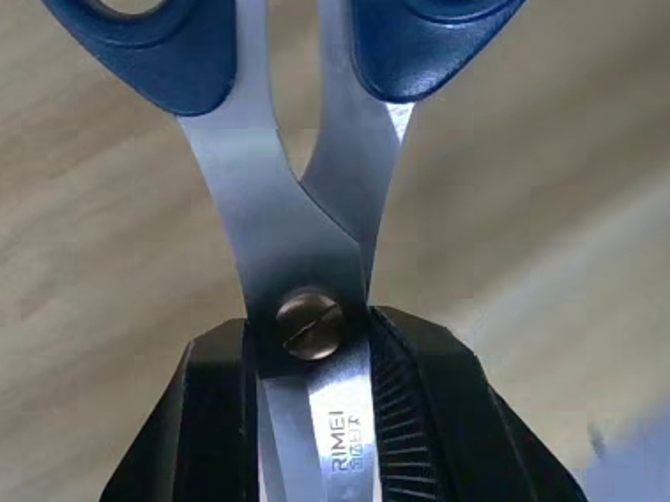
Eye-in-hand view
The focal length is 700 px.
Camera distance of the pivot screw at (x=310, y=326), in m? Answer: The camera is 0.098 m from the pivot screw at (x=310, y=326).
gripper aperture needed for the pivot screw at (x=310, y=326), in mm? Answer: Just about 10 mm.
